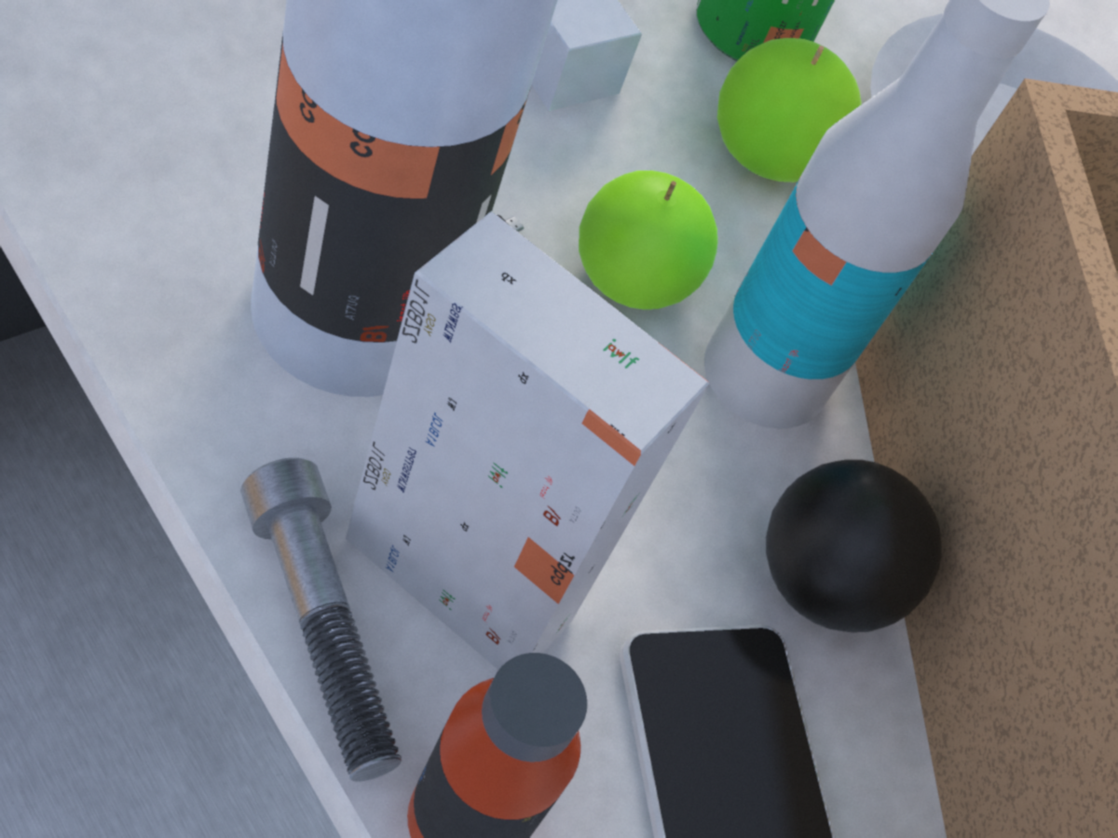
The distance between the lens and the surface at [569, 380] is 444 millimetres.
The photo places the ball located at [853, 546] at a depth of 573 millimetres.
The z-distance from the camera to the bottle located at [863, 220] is 561 millimetres.
